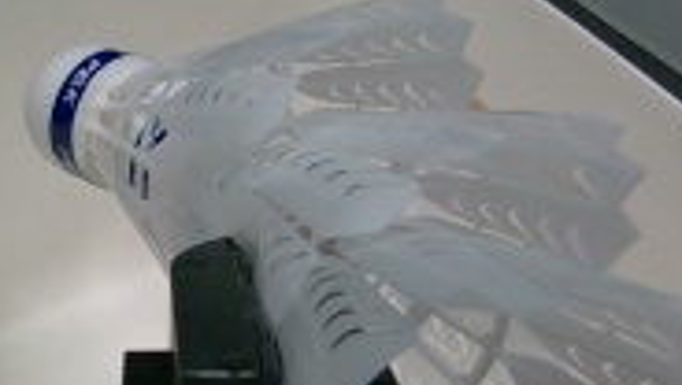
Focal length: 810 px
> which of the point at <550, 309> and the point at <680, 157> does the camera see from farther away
Farther: the point at <680, 157>
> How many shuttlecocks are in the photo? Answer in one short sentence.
There is one shuttlecock.
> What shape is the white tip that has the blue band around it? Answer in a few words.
Rounded, like a dome
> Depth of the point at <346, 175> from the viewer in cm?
About 12.8 cm.
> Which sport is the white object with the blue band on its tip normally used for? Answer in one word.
Badminton
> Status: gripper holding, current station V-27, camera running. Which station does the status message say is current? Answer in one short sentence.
The current station is V-27.
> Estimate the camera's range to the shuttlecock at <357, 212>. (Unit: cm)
11.8 cm from the camera.
